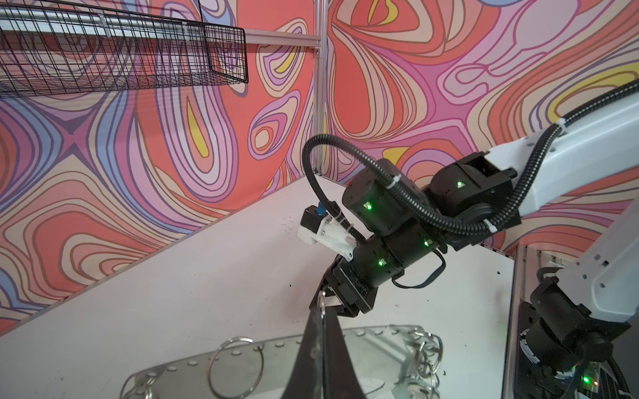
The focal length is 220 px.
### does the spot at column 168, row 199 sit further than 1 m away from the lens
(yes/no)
no

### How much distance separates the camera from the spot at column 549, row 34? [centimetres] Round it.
45 cm

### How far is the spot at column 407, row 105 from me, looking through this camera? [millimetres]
677 mm

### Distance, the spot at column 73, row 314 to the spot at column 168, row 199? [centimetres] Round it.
27 cm

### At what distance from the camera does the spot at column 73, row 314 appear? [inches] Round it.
17 in

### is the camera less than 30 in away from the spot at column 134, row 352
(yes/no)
yes

